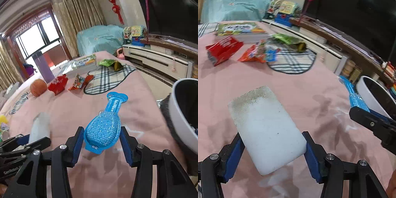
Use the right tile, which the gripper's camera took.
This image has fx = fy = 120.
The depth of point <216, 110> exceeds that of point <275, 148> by 0.056 metres.
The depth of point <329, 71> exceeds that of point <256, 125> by 0.225 metres.
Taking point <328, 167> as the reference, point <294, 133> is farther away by 0.027 metres.
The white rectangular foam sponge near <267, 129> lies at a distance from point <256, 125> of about 0.010 metres.
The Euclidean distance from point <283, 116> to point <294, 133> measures 0.018 metres.
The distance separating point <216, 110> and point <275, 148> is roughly 0.115 metres.
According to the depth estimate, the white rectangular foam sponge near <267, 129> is 0.095 metres from the camera.
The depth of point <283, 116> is 0.104 metres.
